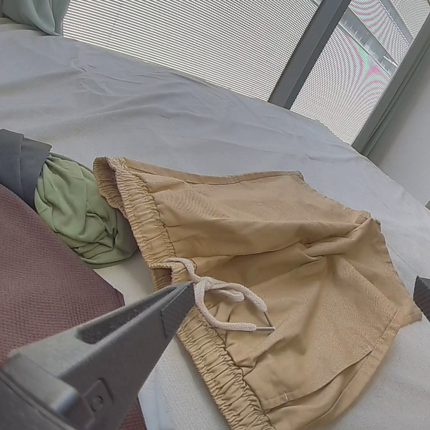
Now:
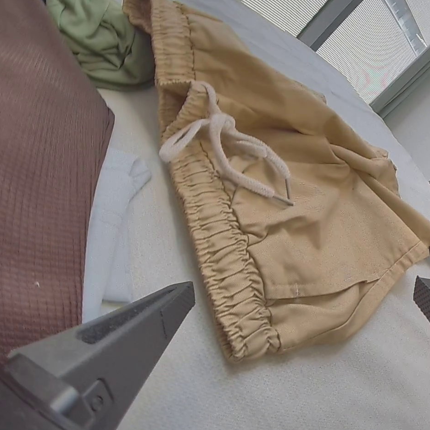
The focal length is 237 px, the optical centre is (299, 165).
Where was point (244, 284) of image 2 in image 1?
[245, 404]
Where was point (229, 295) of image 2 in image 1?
[237, 414]
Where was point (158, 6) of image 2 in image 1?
[127, 196]
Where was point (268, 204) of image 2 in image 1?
[254, 335]
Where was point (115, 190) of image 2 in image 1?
hidden
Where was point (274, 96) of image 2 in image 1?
[241, 241]
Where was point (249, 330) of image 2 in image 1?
out of view
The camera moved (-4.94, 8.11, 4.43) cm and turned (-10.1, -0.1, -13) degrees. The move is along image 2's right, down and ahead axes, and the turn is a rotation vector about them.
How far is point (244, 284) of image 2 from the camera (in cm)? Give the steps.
Same point in image 1: (245, 404)
Lens distortion: too large to triangulate
Depth by eye ≈ 11.7 cm
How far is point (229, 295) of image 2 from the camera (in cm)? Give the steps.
Same point in image 1: (237, 414)
Lens distortion: too large to triangulate
Depth by eye ≈ 10.9 cm
